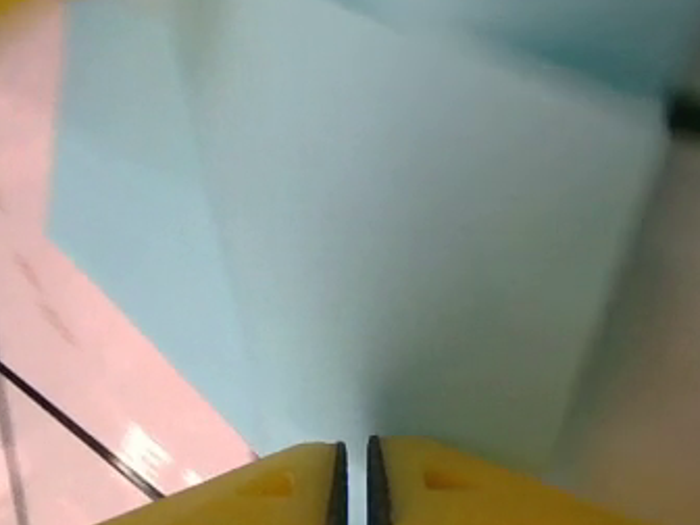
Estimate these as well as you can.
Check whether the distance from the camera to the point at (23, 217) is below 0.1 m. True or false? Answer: false
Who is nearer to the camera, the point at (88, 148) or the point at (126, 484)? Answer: That's the point at (88, 148).
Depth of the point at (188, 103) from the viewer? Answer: The camera is 0.119 m from the point at (188, 103).
